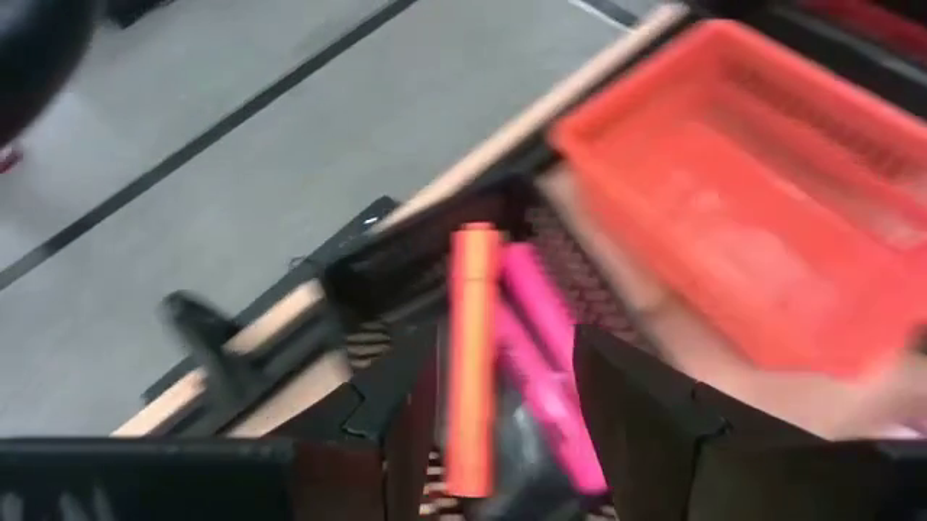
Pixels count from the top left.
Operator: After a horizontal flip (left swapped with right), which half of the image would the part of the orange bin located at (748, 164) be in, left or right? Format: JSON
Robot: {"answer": "left"}
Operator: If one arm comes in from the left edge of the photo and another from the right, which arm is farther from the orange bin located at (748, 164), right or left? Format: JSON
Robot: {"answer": "left"}
